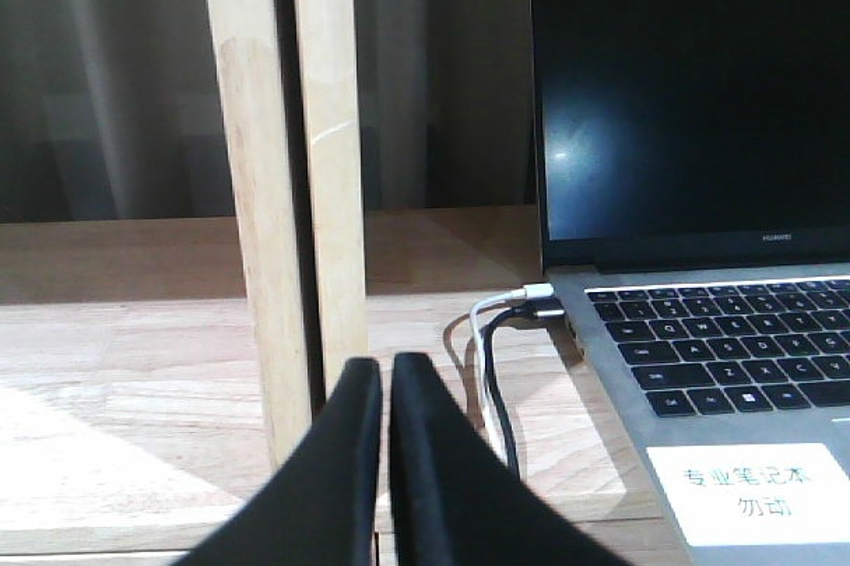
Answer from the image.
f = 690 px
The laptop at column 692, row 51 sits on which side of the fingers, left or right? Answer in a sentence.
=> To line up with the laptop at column 692, row 51, the gripper must shift right.
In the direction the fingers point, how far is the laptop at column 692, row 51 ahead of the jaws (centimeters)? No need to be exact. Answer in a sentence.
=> For the fingertips to be even with the laptop at column 692, row 51, the arm must advance 35 centimeters.
